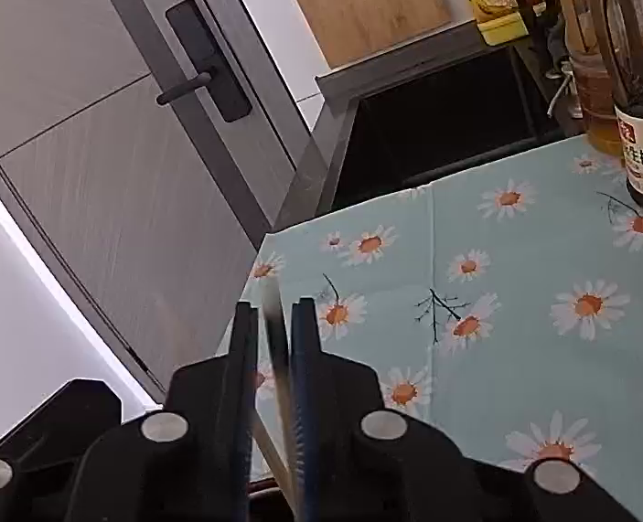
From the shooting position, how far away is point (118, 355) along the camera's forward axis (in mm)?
1737

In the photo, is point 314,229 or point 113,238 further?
point 113,238

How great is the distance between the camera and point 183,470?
2.96 inches

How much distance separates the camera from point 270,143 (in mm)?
1199

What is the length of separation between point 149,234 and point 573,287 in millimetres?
1200

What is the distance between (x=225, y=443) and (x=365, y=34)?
3.329 feet

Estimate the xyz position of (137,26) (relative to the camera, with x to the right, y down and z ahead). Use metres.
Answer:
(-0.391, -0.495, 1.080)

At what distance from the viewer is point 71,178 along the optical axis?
4.427 feet

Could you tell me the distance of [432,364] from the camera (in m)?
0.422

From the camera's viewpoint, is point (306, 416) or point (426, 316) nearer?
point (306, 416)

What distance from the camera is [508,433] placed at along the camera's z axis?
34.0 cm

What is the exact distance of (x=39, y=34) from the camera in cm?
111.7

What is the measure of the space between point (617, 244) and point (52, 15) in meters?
1.210

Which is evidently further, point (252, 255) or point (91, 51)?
point (252, 255)

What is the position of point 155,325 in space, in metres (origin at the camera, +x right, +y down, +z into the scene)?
(-0.493, 0.202, 1.629)

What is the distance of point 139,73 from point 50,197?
48.3cm

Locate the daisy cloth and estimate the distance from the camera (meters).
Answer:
(549,305), 0.412 meters

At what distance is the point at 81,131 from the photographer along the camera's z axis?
1.262 meters
